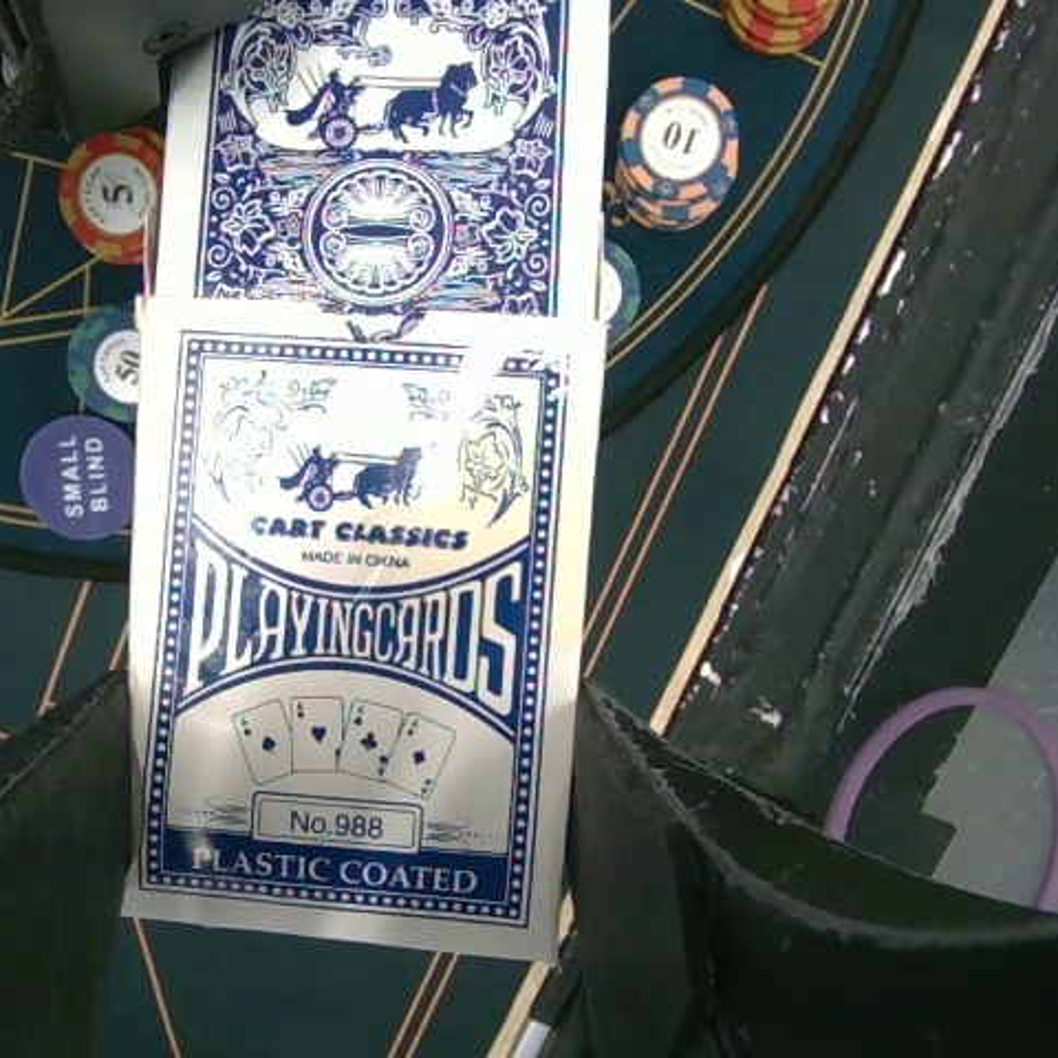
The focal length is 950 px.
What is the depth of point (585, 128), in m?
0.13
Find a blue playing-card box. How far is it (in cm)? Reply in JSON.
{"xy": [355, 620], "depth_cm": 12.6}
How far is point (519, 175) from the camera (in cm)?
12.7
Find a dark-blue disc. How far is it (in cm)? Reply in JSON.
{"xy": [78, 472], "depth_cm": 35.5}
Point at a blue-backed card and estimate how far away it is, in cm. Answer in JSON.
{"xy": [386, 155], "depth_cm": 12.8}
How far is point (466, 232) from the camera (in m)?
0.13
